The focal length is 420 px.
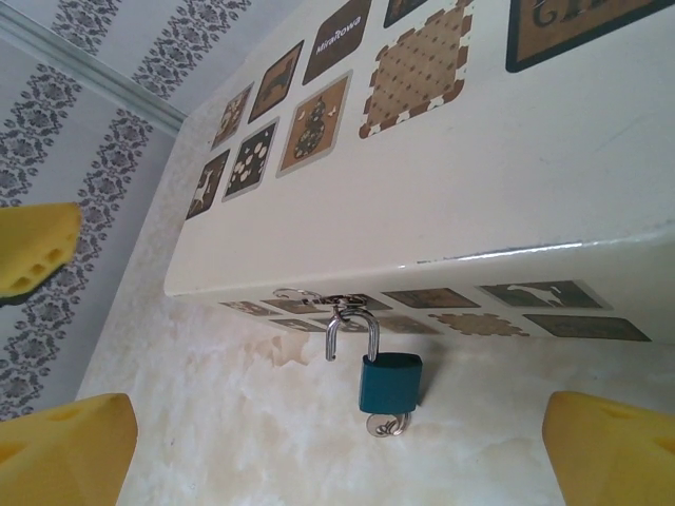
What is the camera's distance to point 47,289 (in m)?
0.67

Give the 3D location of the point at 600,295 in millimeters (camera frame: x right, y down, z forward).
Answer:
(62, 9, 97)

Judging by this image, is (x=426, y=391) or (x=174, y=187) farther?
(x=174, y=187)

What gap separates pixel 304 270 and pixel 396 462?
0.10 m

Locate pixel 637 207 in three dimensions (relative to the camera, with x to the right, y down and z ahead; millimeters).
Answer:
(51, -9, 69)

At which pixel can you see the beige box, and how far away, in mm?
[443, 200], 101 mm

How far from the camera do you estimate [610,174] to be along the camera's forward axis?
0.07 m

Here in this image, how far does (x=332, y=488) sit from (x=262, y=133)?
176mm

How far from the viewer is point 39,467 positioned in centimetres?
6.5

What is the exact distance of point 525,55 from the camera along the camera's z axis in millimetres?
97

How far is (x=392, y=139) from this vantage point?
0.405 ft

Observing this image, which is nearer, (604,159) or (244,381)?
(604,159)

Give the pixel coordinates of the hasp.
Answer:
[340,308]

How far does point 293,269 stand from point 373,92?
0.217 feet

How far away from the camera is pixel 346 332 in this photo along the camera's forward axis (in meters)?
0.23

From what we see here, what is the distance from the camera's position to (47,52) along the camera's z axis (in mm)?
708

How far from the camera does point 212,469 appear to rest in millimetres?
279

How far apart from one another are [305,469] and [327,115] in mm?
175

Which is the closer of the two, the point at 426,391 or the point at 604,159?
the point at 604,159
